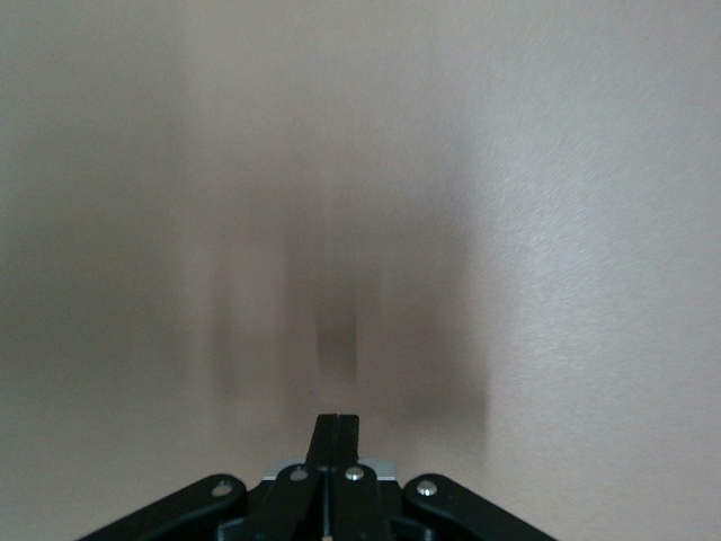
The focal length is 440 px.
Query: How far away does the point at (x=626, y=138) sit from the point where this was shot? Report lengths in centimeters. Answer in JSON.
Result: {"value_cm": 13.7}
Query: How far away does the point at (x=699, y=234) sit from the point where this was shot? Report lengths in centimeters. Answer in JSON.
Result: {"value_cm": 13.5}
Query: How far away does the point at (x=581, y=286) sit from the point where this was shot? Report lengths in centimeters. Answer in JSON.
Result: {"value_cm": 14.3}
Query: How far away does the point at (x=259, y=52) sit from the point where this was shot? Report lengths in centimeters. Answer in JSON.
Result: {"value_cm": 15.2}
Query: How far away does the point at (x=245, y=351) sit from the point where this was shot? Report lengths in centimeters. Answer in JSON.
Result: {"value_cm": 16.3}
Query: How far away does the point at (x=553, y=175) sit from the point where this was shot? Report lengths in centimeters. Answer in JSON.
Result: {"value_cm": 14.1}
